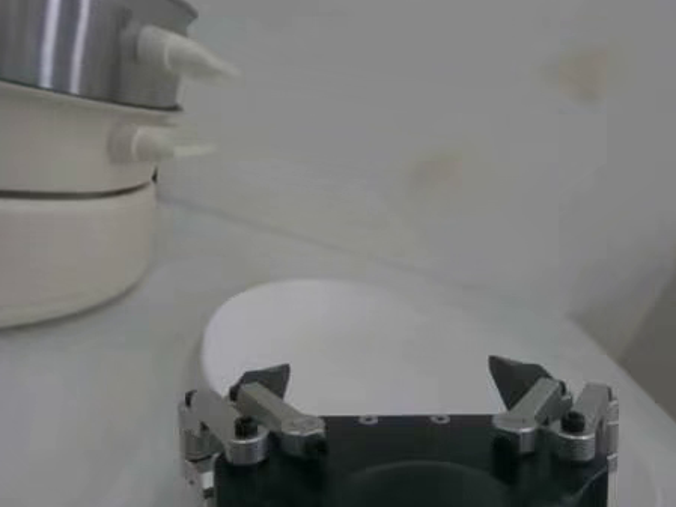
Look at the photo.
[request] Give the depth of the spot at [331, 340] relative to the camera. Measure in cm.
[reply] 40.8
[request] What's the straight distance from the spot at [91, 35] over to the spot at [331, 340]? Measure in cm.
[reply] 26.5
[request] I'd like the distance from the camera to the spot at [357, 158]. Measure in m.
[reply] 0.660
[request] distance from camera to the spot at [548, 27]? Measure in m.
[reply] 0.608
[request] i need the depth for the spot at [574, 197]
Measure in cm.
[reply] 65.8
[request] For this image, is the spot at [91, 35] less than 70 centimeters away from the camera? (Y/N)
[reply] Y.
